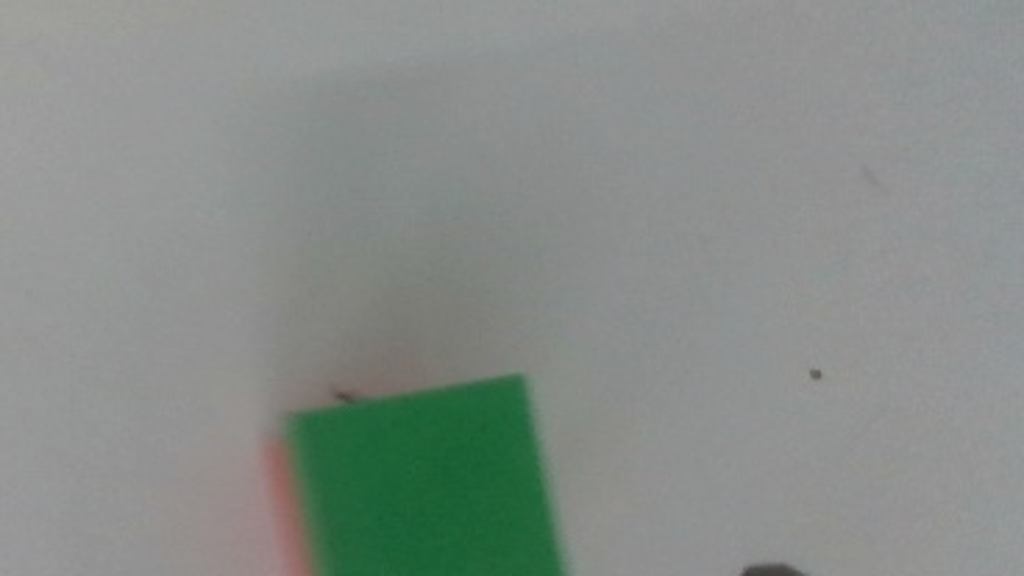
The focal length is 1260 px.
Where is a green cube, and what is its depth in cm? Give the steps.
Pixel: (427, 513)
Edge pixels: (308, 538), (543, 492)
Size in pixels = √((543 − 308)² + (538 − 492)²) = 239 px
Physical size ≈ 4.5 cm
Depth = focal length × physical size / size in pixels = 1260 × 4.5 / 239 = 23.7 cm
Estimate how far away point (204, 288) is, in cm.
34.3
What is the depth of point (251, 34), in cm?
35.3
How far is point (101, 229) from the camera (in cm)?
34.3
